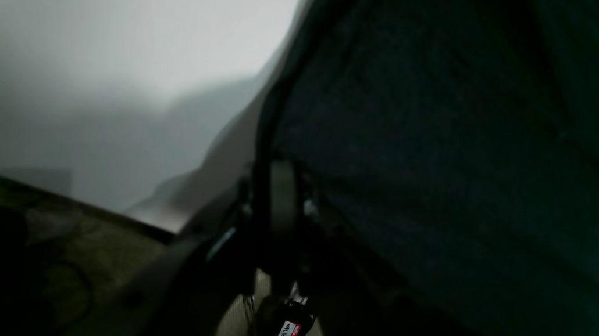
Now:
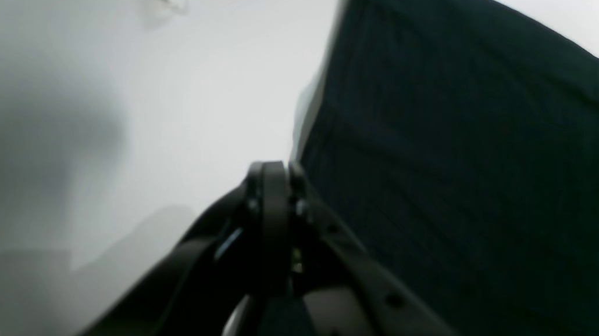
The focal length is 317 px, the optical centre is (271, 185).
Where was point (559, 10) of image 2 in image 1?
out of view
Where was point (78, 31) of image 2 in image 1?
out of view
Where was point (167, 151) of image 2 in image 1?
out of view
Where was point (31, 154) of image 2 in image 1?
out of view
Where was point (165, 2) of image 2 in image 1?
out of view
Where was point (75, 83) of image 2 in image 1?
out of view
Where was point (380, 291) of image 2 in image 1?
on the gripper
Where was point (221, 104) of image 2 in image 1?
out of view
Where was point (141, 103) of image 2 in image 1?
out of view
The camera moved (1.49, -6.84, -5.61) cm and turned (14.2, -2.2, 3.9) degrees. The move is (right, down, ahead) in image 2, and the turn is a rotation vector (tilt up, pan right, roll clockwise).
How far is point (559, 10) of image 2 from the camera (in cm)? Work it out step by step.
Same point in image 1: out of view, so can't triangulate
Depth by eye ≈ 22.9 cm
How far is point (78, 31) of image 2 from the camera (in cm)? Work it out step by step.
Same point in image 1: out of view, so can't triangulate
Depth by eye ≈ 20.9 cm
